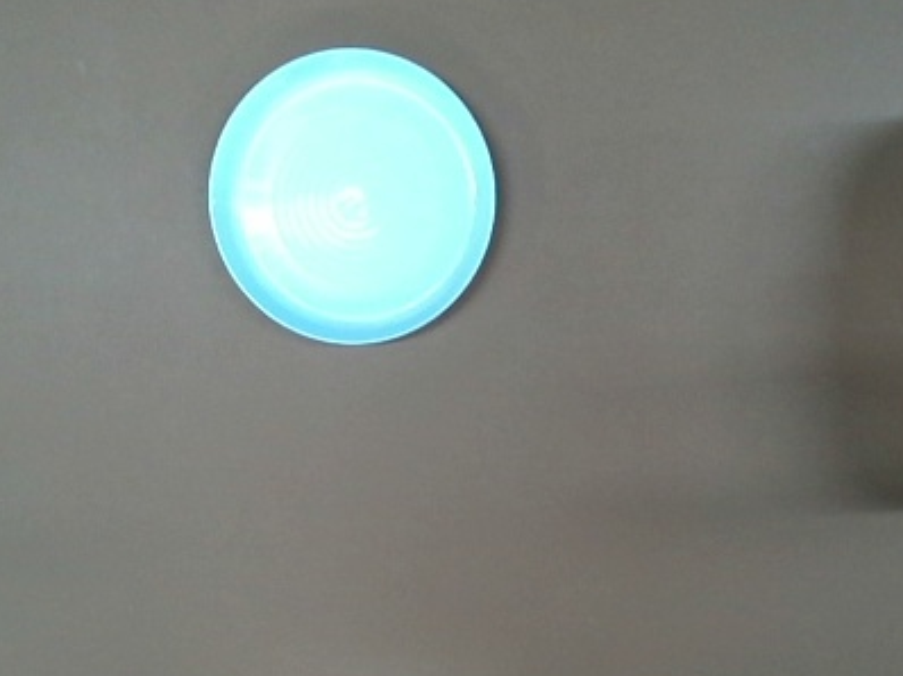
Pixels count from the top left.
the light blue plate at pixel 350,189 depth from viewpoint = 0.576 m
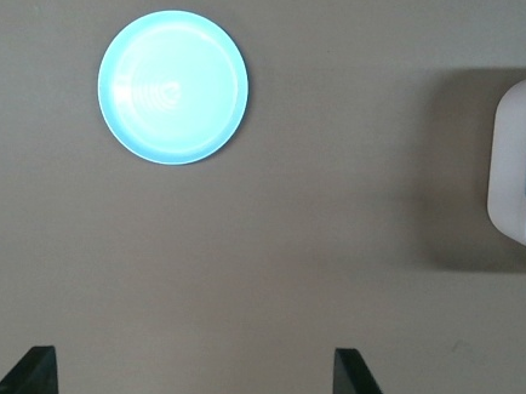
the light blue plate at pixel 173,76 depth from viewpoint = 0.587 m
